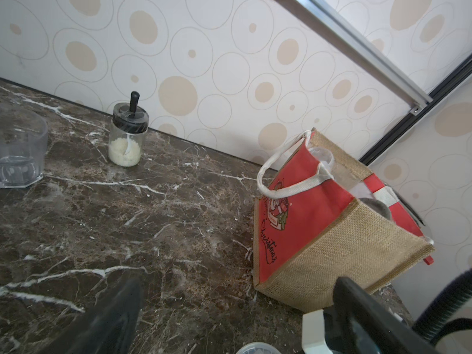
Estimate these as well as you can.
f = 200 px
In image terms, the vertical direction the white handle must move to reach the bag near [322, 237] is down.
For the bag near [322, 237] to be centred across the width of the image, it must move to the left.
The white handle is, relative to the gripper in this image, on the right.
